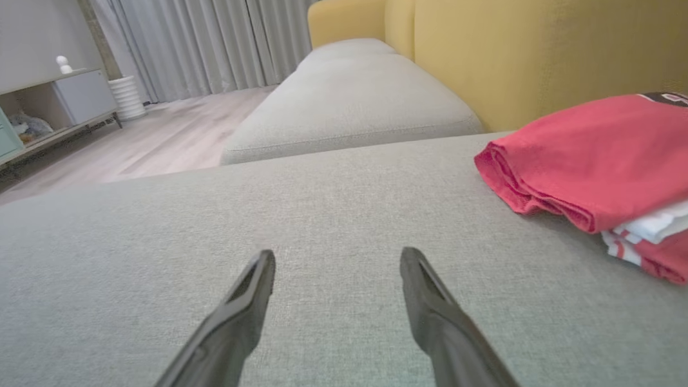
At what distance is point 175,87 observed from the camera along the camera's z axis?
362.1cm

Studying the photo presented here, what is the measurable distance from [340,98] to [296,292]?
0.64 m

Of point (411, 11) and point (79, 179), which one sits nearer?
point (411, 11)

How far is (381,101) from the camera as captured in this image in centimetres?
71.7

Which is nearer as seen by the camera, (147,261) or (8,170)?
(147,261)

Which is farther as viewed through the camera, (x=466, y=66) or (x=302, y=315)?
(x=466, y=66)

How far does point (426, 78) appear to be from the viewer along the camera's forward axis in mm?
910

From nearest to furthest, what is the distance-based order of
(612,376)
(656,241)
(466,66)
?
(612,376), (656,241), (466,66)

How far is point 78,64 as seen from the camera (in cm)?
275.5

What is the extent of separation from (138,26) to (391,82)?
3.66 meters

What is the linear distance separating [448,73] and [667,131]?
2.643ft

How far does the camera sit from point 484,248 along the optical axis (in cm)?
21.4

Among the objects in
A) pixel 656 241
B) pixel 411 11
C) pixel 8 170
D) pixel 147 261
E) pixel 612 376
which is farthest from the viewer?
pixel 8 170

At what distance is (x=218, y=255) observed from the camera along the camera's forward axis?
0.786 ft

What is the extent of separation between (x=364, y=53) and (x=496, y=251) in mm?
1650

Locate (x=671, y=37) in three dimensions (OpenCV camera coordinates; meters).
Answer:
(0.479, -0.230, 0.480)

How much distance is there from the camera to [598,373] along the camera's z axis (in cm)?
13.9

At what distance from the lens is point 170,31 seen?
339.3 centimetres

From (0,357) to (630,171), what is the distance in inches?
17.44

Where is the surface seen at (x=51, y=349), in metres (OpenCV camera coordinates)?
(-0.190, 0.100, 0.182)

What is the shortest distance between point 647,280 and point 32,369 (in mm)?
377

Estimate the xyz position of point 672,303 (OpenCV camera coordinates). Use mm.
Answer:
(180, 59, 165)

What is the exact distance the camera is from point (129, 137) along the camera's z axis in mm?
2396
